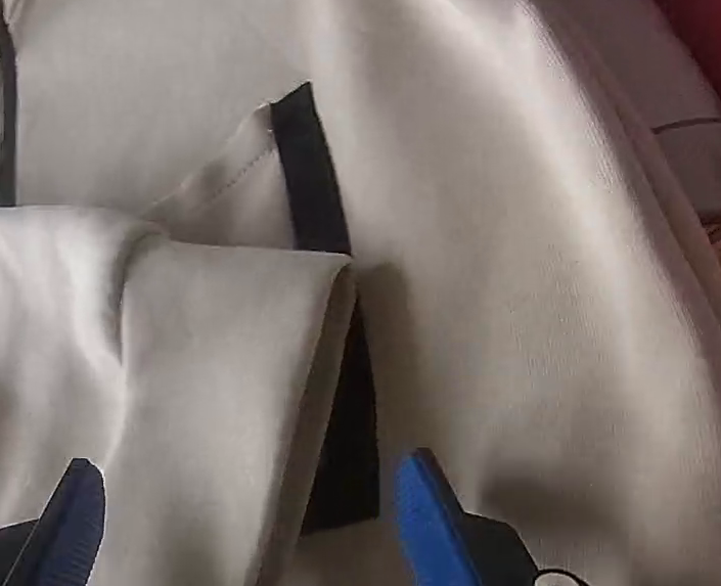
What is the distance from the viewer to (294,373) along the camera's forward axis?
0.140 m

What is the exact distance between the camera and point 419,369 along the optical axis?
0.460 ft

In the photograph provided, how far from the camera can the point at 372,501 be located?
0.138 metres

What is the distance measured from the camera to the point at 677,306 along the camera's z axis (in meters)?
0.098

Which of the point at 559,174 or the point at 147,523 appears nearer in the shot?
the point at 559,174

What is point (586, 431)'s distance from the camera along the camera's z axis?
0.363 feet

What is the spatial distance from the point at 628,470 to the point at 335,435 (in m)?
0.071

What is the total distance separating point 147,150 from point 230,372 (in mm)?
107

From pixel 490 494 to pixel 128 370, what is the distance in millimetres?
106

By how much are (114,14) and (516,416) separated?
0.822ft

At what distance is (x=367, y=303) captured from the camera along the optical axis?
0.150 metres

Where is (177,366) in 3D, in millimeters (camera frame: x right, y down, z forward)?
(-47, 19, 158)

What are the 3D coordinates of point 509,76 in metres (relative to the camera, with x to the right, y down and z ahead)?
(0.034, -0.047, 0.130)

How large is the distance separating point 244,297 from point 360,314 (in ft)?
0.095

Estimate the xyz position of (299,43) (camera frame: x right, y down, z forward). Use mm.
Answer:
(-17, -76, 181)

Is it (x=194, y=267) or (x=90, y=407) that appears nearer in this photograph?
(x=194, y=267)

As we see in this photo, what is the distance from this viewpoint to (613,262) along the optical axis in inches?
4.32

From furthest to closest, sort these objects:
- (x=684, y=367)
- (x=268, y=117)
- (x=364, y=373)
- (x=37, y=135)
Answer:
(x=37, y=135), (x=268, y=117), (x=364, y=373), (x=684, y=367)

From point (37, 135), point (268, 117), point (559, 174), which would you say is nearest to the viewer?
point (559, 174)

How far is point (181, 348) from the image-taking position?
0.160 metres

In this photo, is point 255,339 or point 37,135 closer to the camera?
point 255,339

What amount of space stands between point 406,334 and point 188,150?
4.19 inches

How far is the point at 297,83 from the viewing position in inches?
7.07
